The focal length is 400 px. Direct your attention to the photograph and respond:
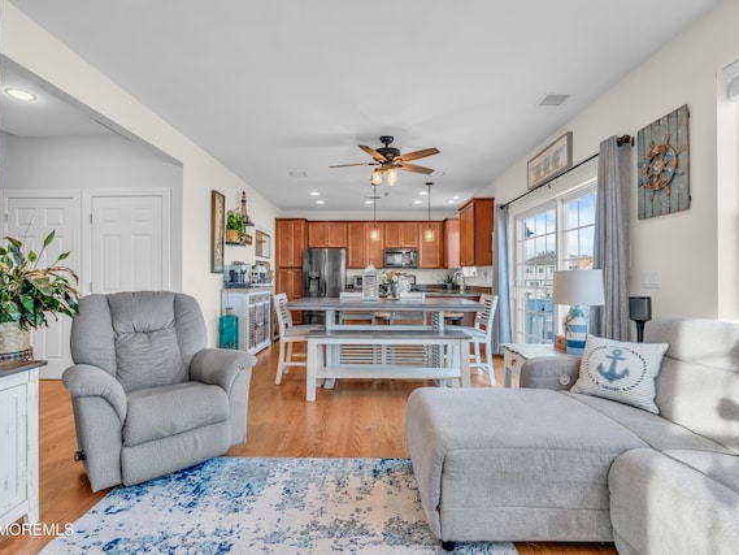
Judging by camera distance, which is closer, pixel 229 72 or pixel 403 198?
pixel 229 72

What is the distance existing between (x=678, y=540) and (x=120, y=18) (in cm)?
347

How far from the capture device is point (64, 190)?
4148mm

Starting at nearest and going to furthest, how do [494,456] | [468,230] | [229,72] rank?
[494,456] → [229,72] → [468,230]

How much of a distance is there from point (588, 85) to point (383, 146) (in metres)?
1.91

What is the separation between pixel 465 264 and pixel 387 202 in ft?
6.47

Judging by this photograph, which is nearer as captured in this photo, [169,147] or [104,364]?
[104,364]

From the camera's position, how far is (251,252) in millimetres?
6429

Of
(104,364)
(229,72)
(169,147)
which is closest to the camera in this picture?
(104,364)

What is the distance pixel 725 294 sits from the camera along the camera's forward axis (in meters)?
2.19

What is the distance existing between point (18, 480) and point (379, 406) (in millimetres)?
2431

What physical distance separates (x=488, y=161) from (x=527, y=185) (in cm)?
62

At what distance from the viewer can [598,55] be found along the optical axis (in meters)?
2.65

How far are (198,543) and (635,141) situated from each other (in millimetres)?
3529

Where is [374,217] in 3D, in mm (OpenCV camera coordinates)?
(99, -1246, 8287)

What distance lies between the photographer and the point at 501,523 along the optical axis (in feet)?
5.31

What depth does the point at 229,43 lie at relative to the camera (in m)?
2.49

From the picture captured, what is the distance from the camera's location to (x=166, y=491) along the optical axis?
2.03 m

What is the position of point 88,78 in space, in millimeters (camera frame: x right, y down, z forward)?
(-1965, -1390, 2724)

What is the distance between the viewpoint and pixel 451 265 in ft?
26.0

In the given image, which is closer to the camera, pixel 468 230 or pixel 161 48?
pixel 161 48

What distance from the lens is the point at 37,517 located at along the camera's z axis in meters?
1.75

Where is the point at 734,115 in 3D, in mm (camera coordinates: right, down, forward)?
(1953, -870, 2176)
